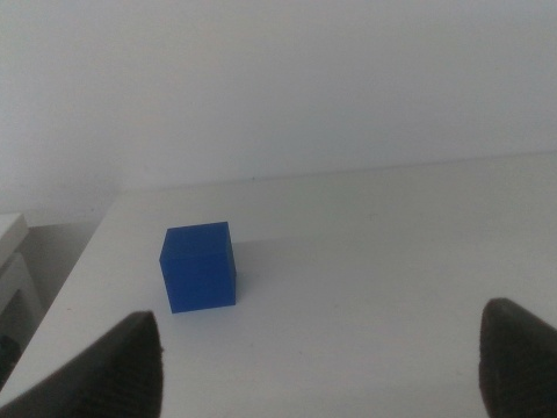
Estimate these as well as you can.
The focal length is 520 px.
Calculate the distance from the point at x=212, y=361 to the blue cube at x=199, y=269. In cm, please. No need to be exact.
7 centimetres
how far is the point at x=283, y=131 from the point at x=536, y=146 in real life
In cm, please. No need to be exact.
30 centimetres
Compared with the point at x=212, y=361, is the point at x=536, y=146 farther from the camera? True or false?
true
